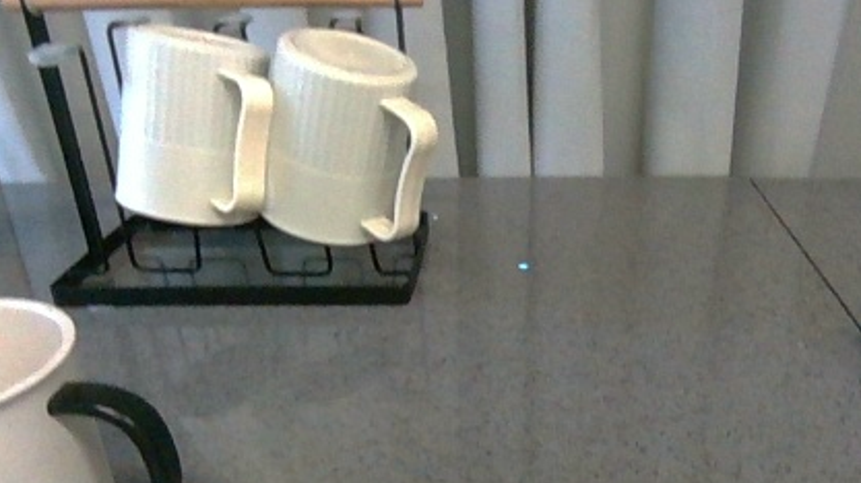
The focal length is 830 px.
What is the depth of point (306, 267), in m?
0.54
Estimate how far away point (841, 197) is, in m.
0.67
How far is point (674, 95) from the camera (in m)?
0.70
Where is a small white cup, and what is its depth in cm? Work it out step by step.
Position in the image: (197, 95)
Edge pixels: (188, 223), (201, 32)
Size in pixels = sqrt((201 - 188)^2 + (223 - 32)^2) = 191 px
Physical size: about 10.4 cm
Distance from the camera = focal length * physical size / size in pixels = 830 * 10.4 / 191 = 45.2 cm
